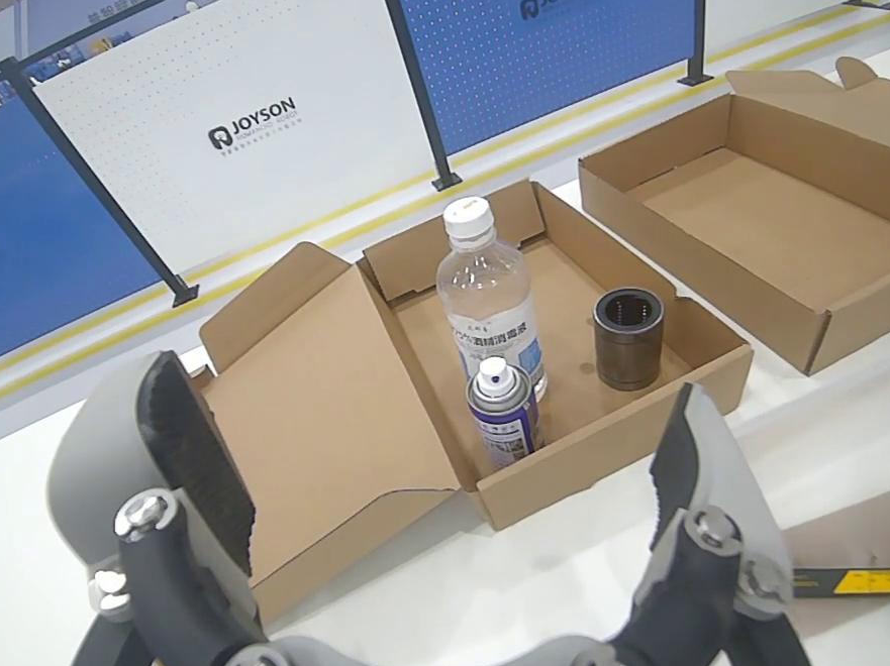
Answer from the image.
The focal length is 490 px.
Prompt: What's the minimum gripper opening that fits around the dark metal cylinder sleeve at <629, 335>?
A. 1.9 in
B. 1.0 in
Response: A.

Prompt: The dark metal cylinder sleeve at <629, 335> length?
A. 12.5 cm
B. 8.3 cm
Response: B.

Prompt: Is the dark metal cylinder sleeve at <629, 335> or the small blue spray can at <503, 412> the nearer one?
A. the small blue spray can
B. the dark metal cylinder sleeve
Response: A.

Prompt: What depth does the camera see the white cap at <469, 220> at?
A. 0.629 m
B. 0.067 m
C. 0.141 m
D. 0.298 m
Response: D.

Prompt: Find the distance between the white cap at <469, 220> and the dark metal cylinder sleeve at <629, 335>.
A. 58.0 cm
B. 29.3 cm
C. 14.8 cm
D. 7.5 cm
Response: C.

